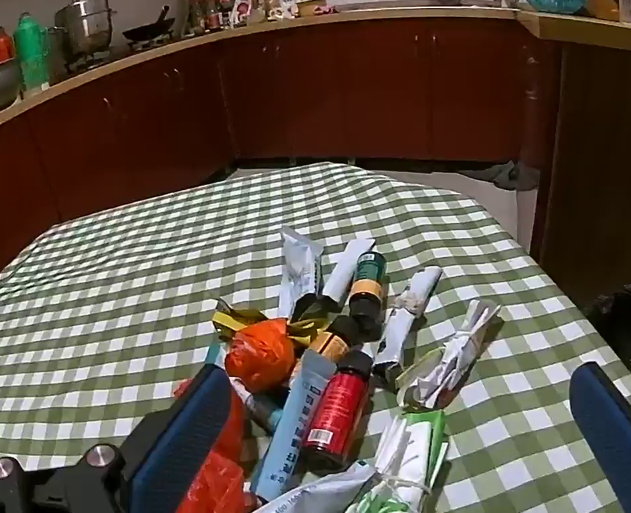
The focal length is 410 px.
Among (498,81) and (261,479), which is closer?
(261,479)

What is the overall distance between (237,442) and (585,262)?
0.747 meters

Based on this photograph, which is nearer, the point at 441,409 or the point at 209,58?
the point at 441,409

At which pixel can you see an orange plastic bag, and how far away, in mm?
[259, 347], 229 mm

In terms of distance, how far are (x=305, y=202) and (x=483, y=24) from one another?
4.654 ft

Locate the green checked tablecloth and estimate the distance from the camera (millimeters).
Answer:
[68,304], 377 millimeters

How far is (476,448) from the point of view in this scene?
0.623 feet

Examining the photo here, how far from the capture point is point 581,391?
86 millimetres

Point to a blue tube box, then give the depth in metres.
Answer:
(291, 434), 0.205 metres

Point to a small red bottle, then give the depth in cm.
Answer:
[337,411], 21.2 cm

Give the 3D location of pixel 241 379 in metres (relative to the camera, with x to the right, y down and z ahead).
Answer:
(-0.045, 0.071, 0.232)

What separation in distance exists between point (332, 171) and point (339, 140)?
1446 mm

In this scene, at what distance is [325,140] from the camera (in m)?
1.963

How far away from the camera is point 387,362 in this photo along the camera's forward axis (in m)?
0.237

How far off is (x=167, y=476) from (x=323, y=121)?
6.438 ft

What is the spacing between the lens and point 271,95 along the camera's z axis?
1.916 m

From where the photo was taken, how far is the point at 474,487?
17.2 centimetres

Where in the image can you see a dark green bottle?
[369,281]

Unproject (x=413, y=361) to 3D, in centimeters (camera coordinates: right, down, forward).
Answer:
(6.1, 6.7, 24.9)

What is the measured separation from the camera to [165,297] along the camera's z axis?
14.09 inches

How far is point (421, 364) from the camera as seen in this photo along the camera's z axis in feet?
0.759

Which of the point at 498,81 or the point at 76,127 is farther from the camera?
the point at 498,81
